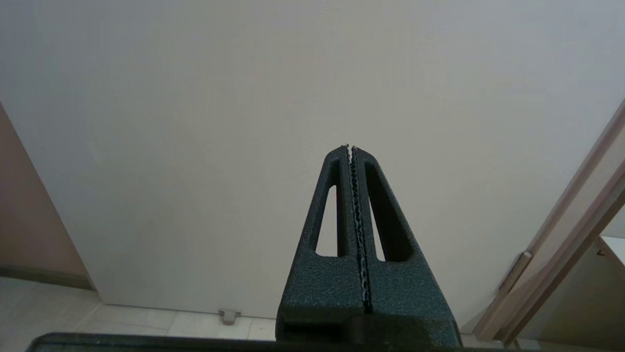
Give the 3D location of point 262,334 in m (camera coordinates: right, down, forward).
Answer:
(-0.119, 0.381, 0.786)

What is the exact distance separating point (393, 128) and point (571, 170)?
0.289 m

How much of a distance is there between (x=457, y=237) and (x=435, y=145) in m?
0.212

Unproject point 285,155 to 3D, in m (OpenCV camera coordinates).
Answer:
(-0.042, -0.033, 0.524)

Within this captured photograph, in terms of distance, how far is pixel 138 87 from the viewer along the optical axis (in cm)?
47.7

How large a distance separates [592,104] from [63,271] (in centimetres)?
117.2

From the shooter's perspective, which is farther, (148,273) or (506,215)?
(148,273)

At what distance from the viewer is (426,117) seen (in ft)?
1.528

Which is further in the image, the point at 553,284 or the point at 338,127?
the point at 553,284

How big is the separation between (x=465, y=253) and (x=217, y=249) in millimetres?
493

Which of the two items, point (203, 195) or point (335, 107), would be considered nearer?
point (335, 107)

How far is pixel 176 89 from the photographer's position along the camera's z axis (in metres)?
0.473

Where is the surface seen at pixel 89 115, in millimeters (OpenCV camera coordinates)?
(-348, -94, 510)

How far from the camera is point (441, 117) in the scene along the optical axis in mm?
463

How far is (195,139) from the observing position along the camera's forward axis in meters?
0.519

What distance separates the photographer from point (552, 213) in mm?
543

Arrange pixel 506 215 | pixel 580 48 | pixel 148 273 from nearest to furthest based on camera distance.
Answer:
1. pixel 580 48
2. pixel 506 215
3. pixel 148 273

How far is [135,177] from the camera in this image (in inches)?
22.66

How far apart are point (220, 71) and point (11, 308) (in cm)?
85.0

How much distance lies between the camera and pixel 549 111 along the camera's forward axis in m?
0.441

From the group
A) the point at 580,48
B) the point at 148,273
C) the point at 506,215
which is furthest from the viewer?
the point at 148,273

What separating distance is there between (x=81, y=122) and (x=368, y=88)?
0.450 m

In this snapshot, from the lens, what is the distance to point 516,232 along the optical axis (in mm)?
578
